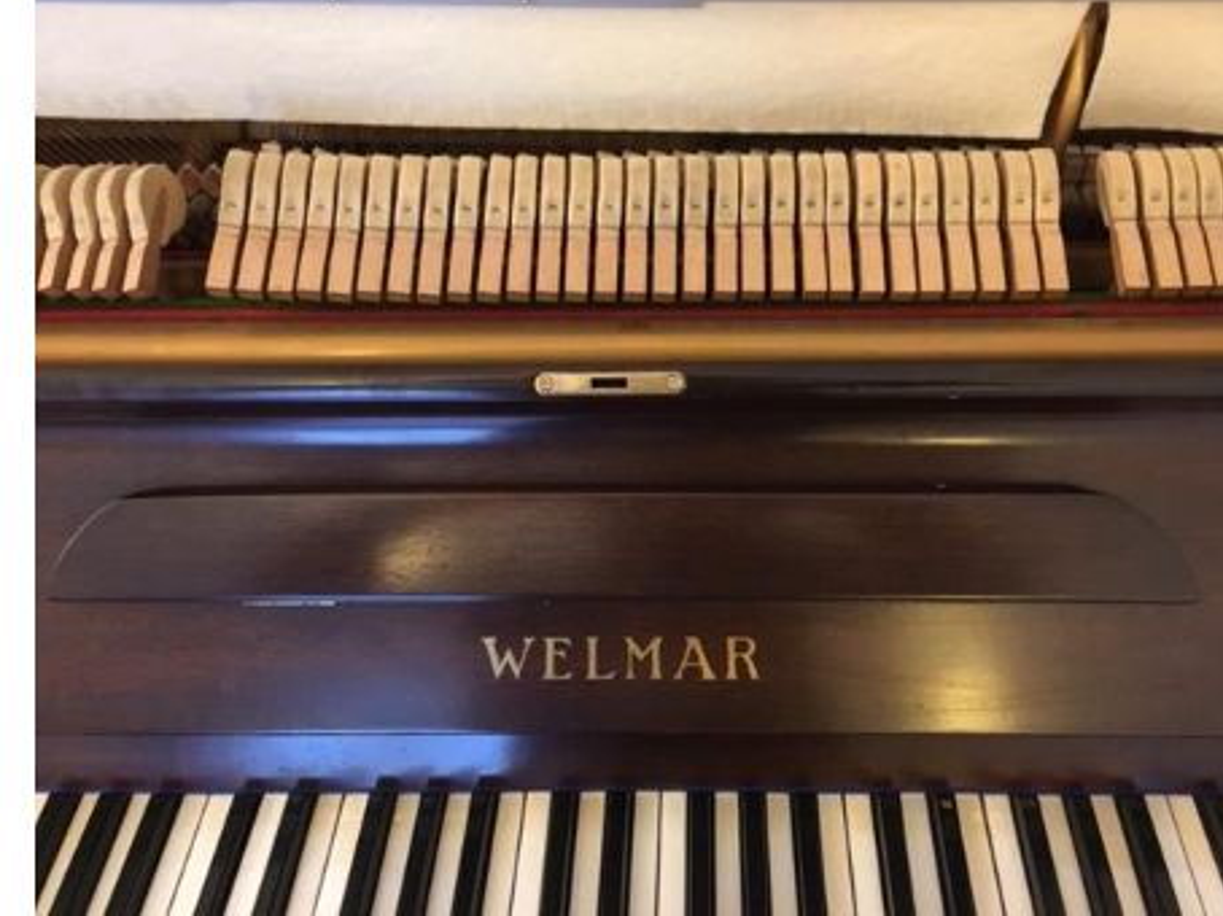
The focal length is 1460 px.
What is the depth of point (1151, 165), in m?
0.751
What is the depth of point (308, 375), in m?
0.710
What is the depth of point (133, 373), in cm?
71.3
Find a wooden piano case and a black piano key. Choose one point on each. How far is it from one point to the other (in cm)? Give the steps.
Wooden piano case: pixel (685, 550), depth ≈ 72.4 cm
Black piano key: pixel (52, 833), depth ≈ 72.3 cm
Difference in the image plane ≈ 34.2 cm
Depth difference = 72.4 - 72.3 = 0.1 cm
Total distance = √(difference in the image plane² + depth difference²) = √(34.2² + 0.1²) = 34.2 cm
